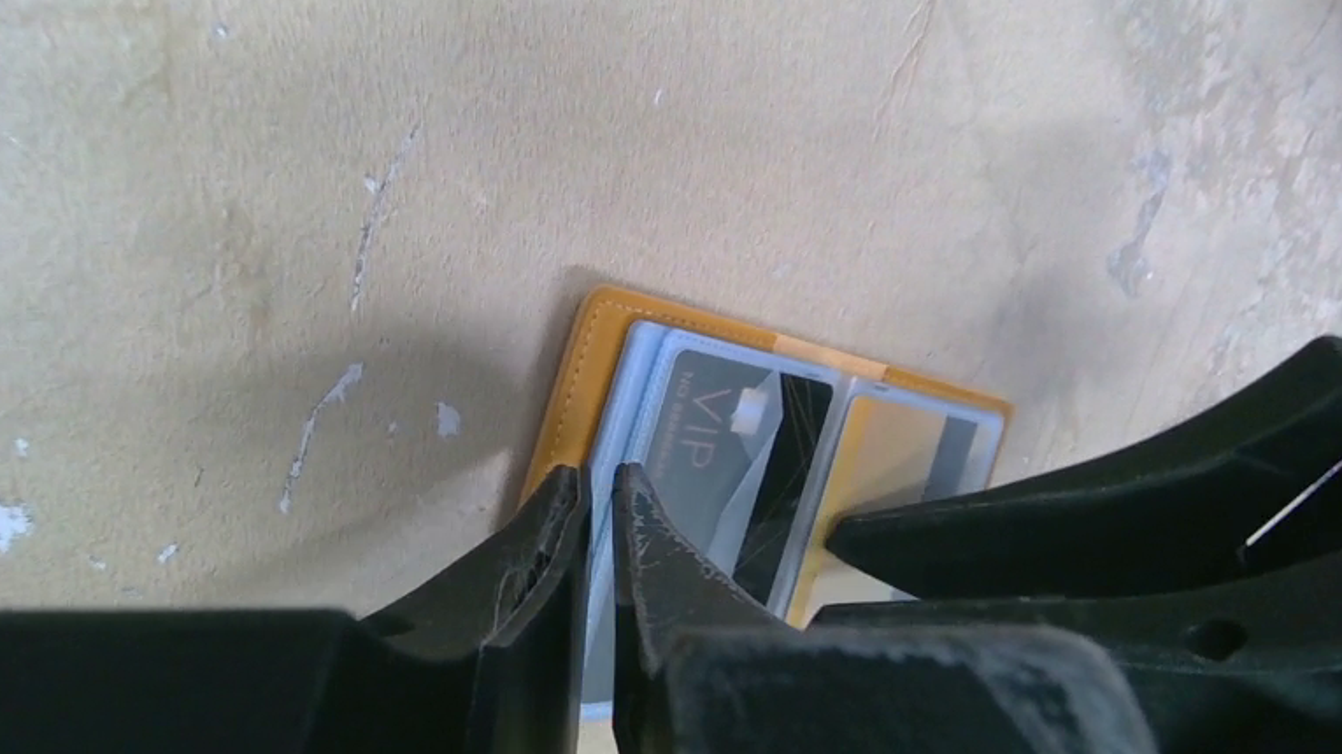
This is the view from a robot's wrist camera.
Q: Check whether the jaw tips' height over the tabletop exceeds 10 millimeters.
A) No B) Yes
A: B)
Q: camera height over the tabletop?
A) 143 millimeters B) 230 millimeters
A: A)
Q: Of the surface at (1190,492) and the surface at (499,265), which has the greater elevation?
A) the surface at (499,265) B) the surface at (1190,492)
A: B)
